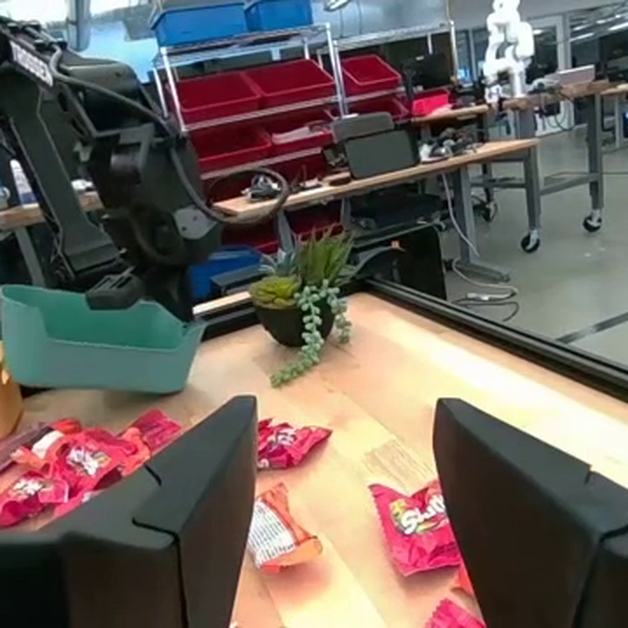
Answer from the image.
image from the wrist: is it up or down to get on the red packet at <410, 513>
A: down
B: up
A
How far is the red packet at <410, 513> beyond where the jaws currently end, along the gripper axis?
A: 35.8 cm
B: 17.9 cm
B
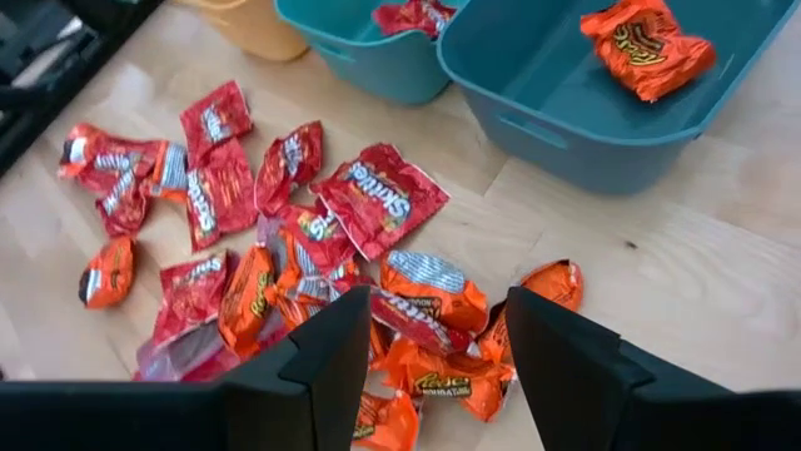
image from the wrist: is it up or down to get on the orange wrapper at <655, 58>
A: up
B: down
A
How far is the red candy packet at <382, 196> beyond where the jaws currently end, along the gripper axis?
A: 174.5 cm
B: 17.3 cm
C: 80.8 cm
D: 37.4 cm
B
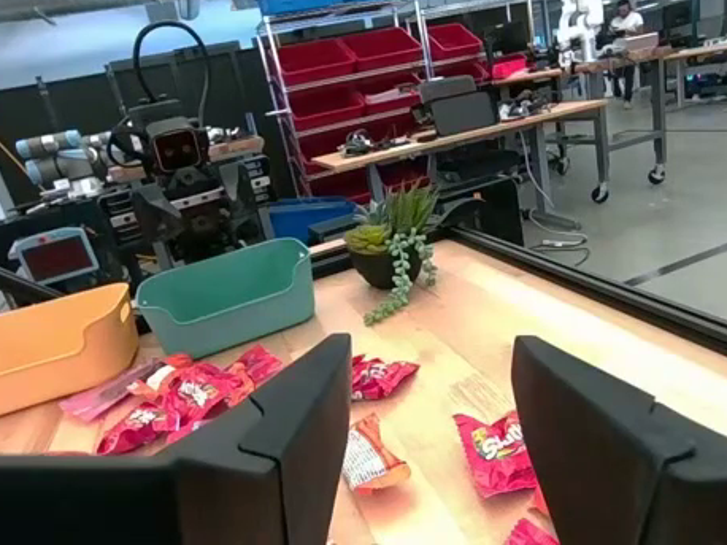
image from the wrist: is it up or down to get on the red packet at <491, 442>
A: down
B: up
A
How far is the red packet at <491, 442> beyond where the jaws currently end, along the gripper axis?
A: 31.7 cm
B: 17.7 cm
B
